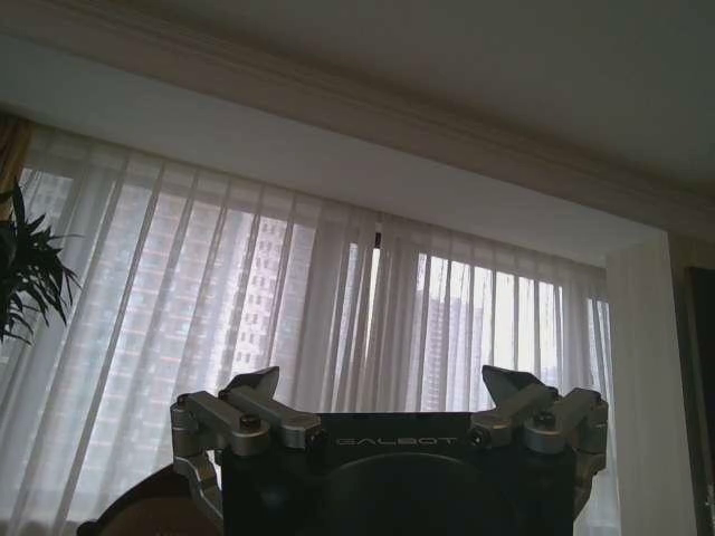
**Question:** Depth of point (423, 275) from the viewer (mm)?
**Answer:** roughly 2786 mm

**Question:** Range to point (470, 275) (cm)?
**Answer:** roughly 288.6 cm

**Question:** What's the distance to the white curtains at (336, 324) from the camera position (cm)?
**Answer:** roughly 250.7 cm

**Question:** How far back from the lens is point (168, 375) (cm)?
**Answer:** roughly 216.5 cm

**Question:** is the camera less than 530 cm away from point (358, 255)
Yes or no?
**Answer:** yes

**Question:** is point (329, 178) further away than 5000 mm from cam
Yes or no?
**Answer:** no

